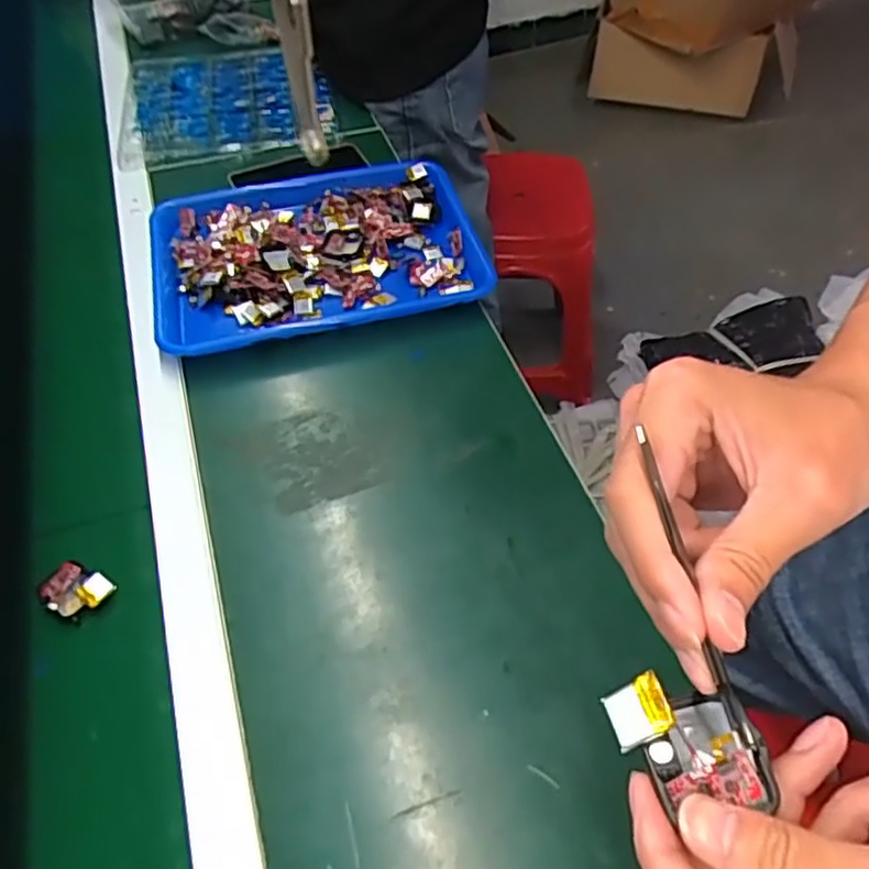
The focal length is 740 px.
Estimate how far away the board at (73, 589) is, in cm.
55.5
